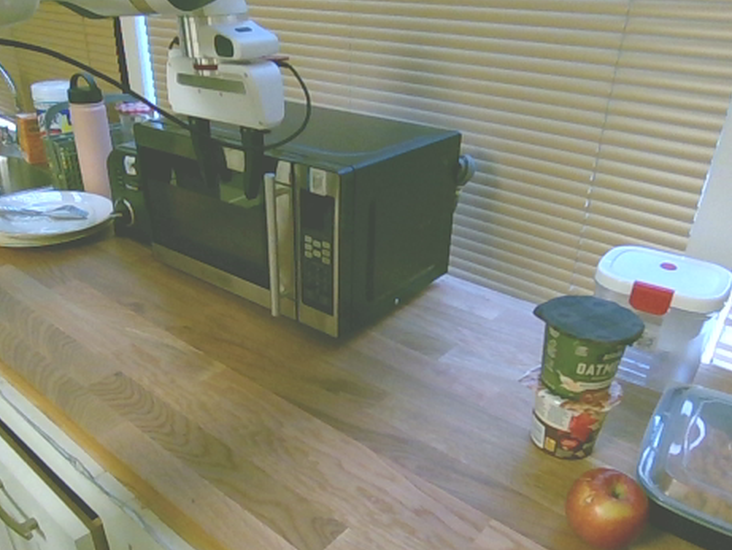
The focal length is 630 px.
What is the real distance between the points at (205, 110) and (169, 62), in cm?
8.6
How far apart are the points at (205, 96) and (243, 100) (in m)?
0.075
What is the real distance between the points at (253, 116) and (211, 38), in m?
0.096
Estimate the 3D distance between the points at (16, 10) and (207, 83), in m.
0.328
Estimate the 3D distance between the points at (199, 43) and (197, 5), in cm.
7.0
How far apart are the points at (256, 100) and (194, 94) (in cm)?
12.7
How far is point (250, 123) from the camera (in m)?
0.765
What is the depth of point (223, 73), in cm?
76.4
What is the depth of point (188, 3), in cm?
65.7
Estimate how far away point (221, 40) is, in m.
0.720
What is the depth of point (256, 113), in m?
0.749
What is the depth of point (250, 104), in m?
0.751
